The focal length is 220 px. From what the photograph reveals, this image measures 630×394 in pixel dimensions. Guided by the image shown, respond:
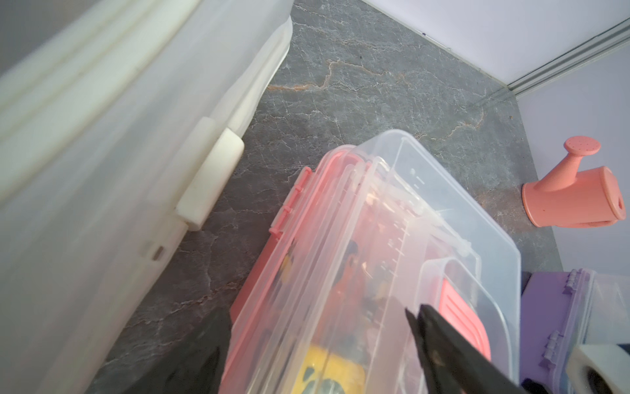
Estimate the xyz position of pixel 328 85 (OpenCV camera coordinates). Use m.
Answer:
(0.015, -0.126, 0.271)

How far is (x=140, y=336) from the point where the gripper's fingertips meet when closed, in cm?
13.2

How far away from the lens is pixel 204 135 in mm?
107

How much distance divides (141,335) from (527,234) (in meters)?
0.622

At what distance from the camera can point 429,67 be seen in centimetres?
40.0

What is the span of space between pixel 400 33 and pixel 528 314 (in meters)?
0.471

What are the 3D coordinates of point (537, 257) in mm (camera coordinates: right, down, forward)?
(452, 121, 449)

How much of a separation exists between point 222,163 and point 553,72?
2.710 feet

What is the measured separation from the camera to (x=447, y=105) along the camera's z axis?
15.79 inches

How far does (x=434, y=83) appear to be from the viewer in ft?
1.296

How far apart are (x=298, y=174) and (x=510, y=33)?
0.583 meters

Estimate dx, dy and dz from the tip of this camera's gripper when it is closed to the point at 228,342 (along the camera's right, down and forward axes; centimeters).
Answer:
(-3.8, 0.9, 0.0)

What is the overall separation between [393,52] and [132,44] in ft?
1.245

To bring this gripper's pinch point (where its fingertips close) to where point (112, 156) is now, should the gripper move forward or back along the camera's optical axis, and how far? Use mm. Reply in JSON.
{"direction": "back", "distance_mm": 35}

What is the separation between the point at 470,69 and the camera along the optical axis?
483mm

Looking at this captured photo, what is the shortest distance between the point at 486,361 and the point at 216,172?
12.4cm

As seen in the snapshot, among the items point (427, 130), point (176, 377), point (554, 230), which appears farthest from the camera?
point (554, 230)

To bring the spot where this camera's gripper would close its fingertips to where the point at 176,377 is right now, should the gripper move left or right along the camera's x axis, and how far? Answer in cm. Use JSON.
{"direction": "left", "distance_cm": 4.0}

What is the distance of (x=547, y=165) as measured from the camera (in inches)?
21.64

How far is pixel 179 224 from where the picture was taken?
10.2 centimetres

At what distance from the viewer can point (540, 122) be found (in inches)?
22.50

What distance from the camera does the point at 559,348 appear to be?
271 mm

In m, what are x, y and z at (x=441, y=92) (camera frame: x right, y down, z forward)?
(0.226, -0.174, 0.400)

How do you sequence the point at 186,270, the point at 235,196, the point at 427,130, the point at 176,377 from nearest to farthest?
1. the point at 176,377
2. the point at 186,270
3. the point at 235,196
4. the point at 427,130

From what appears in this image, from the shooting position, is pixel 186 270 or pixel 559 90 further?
pixel 559 90

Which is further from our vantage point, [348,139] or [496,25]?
[496,25]

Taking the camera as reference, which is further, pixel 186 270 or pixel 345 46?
pixel 345 46
